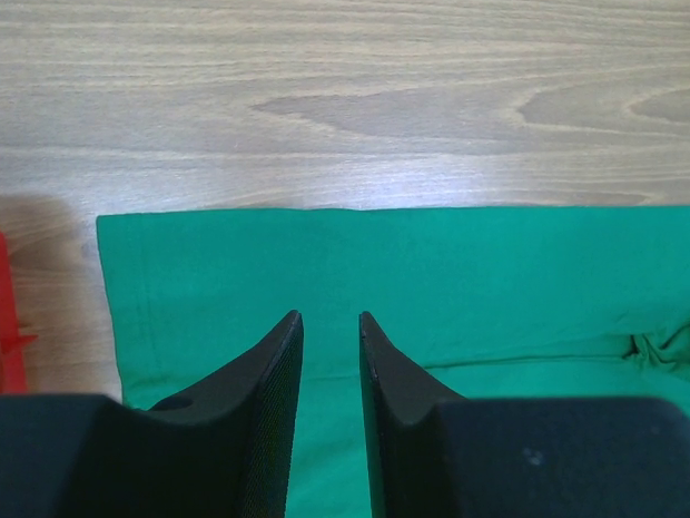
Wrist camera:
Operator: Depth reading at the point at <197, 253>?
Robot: 10.1 in
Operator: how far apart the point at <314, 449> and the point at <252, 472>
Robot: 9.1 in
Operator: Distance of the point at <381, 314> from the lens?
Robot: 11.6 in
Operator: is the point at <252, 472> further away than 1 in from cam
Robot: yes
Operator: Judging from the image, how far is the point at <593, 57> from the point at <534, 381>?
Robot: 10.0 in
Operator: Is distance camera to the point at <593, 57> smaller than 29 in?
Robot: yes
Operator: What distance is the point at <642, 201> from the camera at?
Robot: 14.0 in
